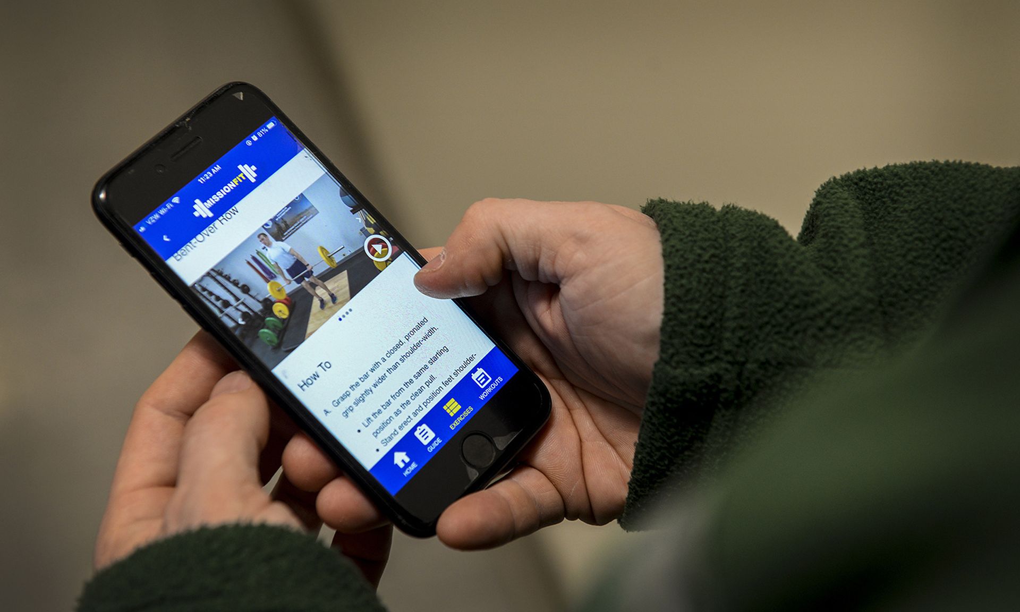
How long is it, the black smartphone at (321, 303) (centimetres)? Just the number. 13.7
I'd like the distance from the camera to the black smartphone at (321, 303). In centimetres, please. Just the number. 22.9
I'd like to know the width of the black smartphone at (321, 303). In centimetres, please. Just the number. 5.8
